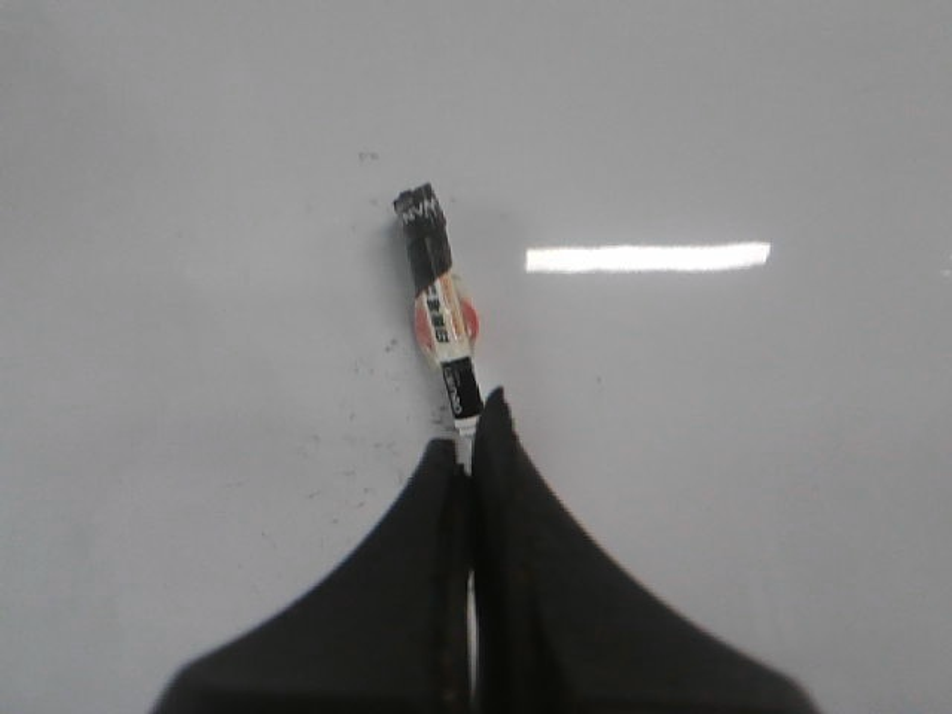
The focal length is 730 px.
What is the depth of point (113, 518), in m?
0.36
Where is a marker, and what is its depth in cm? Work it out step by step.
Location: (448, 326)
Edges: (415, 322), (471, 304)
Size in pixels = √((471 − 415)² + (322 − 304)²) = 59 px
Actual size ≈ 2.8 cm
Depth = focal length × actual size / size in pixels = 730 × 2.8 / 59 = 34.6 cm
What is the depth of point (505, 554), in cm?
8.7
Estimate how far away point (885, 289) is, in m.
0.35
